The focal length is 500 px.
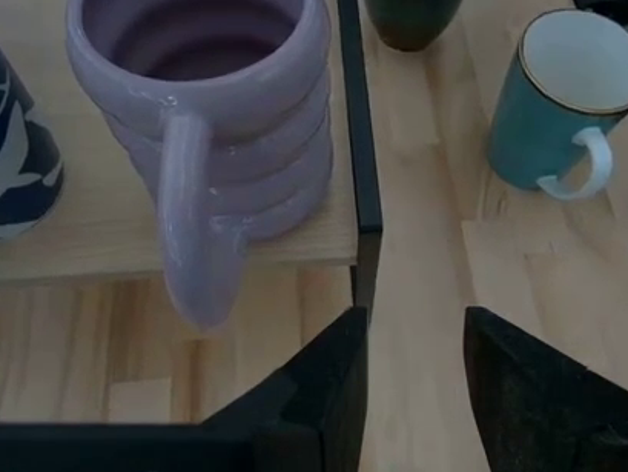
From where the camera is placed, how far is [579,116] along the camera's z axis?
12.62 inches

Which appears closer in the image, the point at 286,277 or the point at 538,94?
the point at 538,94

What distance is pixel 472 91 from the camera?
0.47 meters

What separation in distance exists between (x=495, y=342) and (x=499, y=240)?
1.118 ft

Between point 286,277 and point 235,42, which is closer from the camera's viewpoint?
point 235,42

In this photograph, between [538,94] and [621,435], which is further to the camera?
[538,94]

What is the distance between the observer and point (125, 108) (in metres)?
0.16

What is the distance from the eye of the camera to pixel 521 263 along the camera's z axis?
0.39 metres

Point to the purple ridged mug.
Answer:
(215, 97)

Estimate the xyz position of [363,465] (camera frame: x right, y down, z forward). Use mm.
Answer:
(34, 156, 333)

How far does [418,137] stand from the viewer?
1.461ft

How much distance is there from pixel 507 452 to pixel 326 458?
0.115 ft

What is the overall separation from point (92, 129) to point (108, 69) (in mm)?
132

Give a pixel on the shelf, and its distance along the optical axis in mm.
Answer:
(114, 243), 249 mm

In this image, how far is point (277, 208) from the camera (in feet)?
0.72

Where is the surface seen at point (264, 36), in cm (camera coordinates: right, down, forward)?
(-2.0, -8.4, 21.6)

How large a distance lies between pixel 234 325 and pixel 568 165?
0.29m

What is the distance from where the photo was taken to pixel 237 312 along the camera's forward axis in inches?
15.07

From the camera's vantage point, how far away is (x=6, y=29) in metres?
0.31
